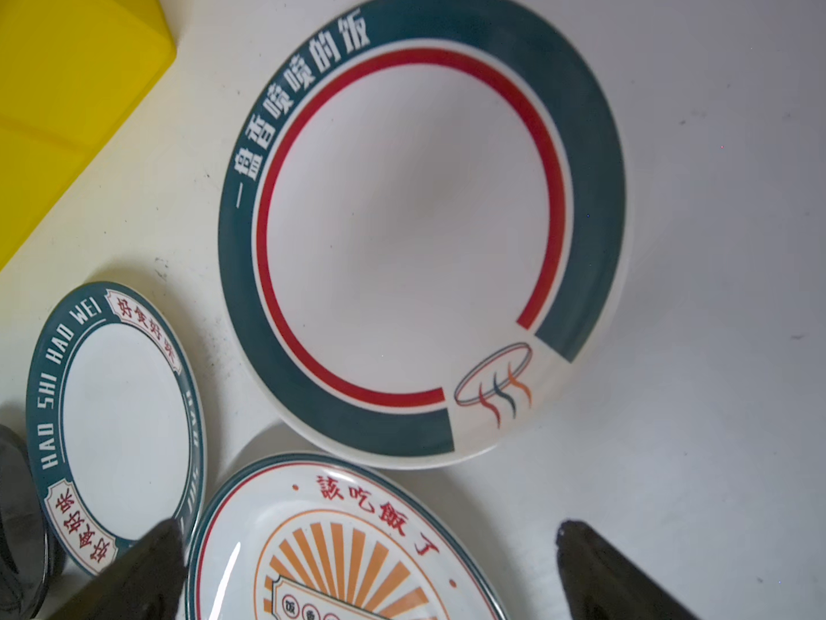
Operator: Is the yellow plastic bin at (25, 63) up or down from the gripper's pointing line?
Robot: up
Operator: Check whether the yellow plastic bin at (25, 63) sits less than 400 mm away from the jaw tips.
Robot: yep
